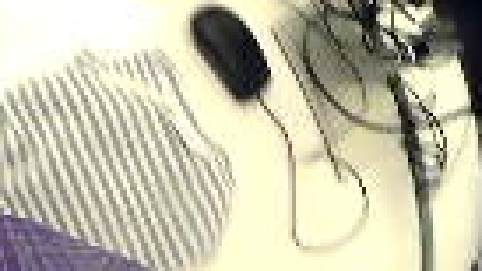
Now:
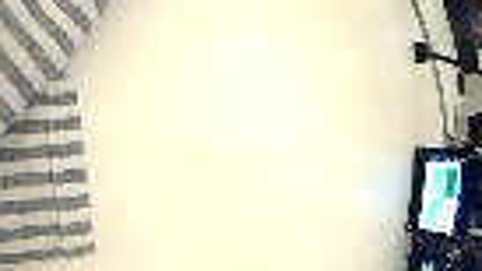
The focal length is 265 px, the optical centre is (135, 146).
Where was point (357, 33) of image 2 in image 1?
out of view
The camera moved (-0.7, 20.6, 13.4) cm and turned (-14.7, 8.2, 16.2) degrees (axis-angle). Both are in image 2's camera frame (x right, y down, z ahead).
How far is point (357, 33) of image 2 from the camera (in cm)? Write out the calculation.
Match in image 1: out of view, so can't triangulate
Depth by eye ≈ 20.7 cm
